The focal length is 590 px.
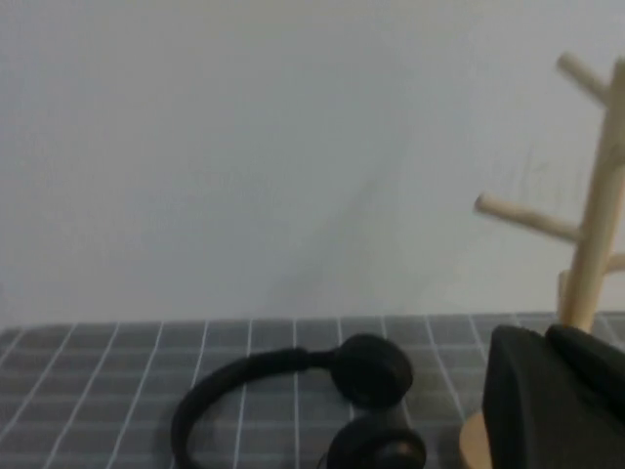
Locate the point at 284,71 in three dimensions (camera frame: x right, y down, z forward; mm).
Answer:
(-20, -160, 556)

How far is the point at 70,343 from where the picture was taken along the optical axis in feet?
2.094

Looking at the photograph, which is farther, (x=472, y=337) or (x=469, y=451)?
(x=472, y=337)

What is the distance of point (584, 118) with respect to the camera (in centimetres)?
57.9

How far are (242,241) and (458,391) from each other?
0.862 ft

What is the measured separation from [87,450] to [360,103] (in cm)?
39.1

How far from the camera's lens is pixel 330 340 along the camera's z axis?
634mm

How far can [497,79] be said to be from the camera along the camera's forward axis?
0.561 metres

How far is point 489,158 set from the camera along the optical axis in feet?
1.948

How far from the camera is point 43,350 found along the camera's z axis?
627mm

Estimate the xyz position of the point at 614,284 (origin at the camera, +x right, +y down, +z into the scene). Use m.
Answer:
(0.347, 0.048, 0.672)

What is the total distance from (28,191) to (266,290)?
10.35 inches

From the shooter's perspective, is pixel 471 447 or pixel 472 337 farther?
pixel 472 337

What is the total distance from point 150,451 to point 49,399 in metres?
0.129

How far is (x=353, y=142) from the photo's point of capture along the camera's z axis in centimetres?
58.4

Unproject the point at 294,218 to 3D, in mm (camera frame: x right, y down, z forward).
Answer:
(-12, -25, 619)

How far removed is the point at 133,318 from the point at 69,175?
174mm

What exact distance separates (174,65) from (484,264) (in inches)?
14.99

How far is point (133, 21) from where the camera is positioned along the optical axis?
21.13 inches

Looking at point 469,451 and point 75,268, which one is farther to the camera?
point 75,268

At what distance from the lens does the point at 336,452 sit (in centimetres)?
41.8
